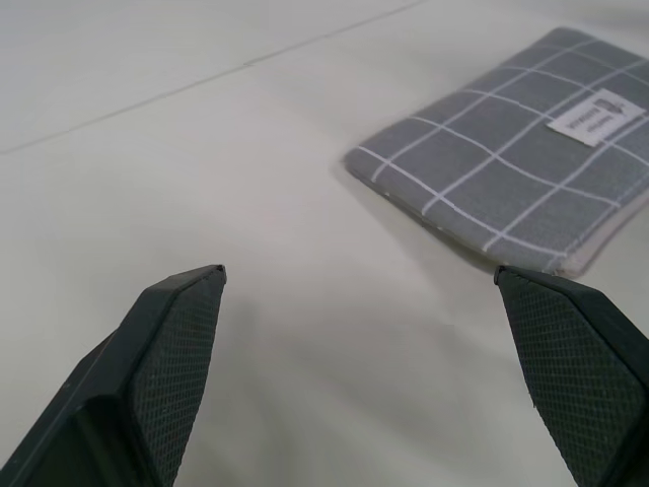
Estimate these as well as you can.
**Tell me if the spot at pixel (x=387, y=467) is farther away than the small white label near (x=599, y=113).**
No

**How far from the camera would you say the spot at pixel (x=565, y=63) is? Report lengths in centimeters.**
About 27.7 cm

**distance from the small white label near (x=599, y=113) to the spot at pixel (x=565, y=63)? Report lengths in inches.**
About 2.5 in

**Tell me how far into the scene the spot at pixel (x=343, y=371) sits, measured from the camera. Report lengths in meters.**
About 0.126 m

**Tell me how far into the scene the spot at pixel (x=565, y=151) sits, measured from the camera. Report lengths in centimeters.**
About 21.3 cm

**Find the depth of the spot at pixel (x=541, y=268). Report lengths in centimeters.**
About 16.1 cm

